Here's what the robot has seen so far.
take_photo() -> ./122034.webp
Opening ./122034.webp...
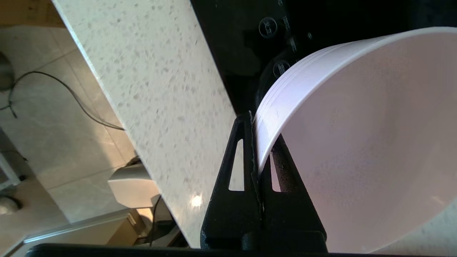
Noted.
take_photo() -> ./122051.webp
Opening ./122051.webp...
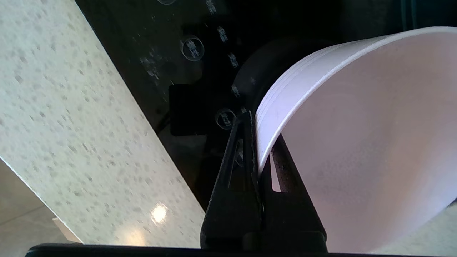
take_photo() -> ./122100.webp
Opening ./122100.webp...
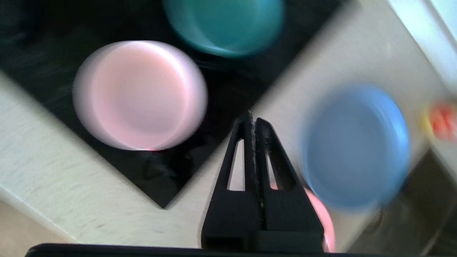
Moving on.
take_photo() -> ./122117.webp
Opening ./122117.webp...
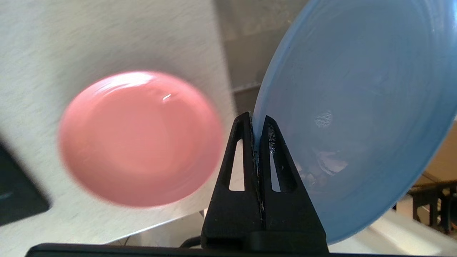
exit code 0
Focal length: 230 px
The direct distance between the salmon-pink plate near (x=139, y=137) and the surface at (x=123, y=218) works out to 145 mm.
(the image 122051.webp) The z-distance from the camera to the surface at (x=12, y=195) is 1096 mm.
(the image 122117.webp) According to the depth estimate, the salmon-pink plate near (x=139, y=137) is 314 mm from the camera.
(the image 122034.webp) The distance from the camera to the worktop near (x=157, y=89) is 197 mm.
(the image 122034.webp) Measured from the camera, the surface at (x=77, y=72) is 1119 mm away.
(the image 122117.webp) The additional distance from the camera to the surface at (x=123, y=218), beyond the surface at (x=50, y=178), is 54 mm.
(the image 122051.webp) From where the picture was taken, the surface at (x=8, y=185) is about 1080 mm away.
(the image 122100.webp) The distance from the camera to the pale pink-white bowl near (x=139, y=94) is 303 mm.
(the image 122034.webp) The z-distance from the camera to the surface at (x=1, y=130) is 1233 mm.
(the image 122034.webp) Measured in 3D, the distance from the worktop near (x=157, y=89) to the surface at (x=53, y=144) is 1388 mm.
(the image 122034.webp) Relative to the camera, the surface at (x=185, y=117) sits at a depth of 204 mm.
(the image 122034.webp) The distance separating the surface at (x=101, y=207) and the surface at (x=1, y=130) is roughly 671 mm.
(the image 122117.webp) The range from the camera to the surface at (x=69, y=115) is 266 mm.
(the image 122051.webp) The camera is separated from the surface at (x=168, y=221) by 184 mm.
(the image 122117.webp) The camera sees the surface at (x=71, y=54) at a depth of 258 mm.
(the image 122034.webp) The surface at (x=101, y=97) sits 1155 mm from the camera.
